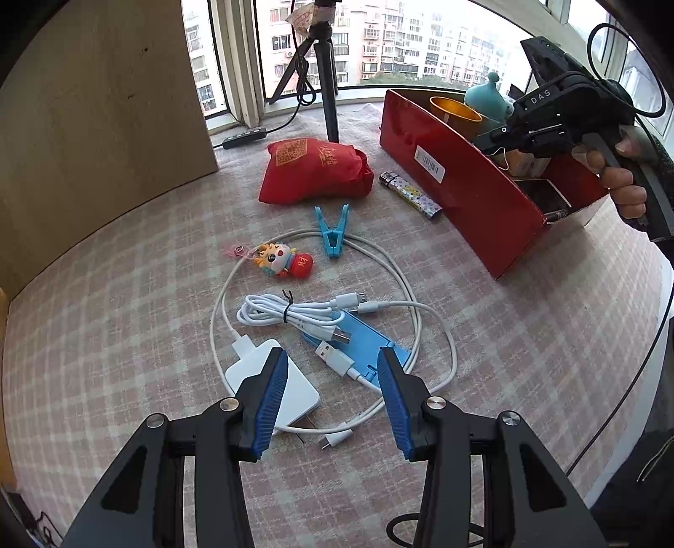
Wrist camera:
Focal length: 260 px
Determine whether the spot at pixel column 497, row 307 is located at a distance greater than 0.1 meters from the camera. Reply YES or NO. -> YES.
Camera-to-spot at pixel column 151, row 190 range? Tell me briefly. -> Around 0.274 meters.
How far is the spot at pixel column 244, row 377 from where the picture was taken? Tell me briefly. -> That's 0.157 meters.
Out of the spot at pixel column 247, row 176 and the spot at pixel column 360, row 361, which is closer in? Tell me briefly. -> Should be the spot at pixel column 360, row 361.
